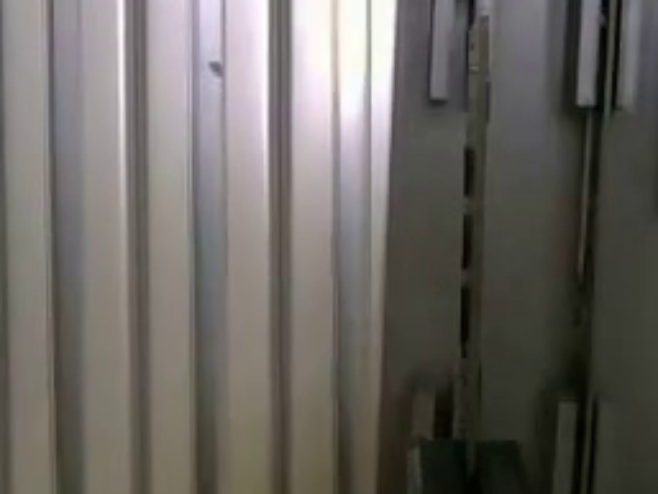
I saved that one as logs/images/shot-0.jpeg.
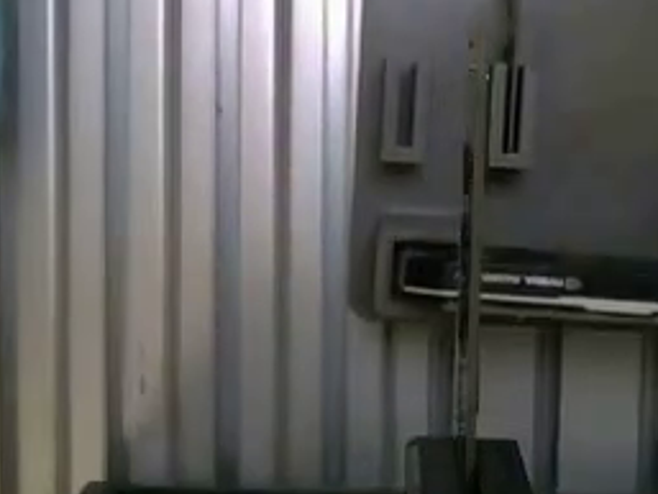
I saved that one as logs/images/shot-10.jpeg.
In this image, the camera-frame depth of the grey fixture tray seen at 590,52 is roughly 35.0 cm.
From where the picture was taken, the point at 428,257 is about 32.2 cm away.
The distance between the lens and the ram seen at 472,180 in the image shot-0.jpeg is 26.9 cm.
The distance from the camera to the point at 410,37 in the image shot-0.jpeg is 26.6 cm.
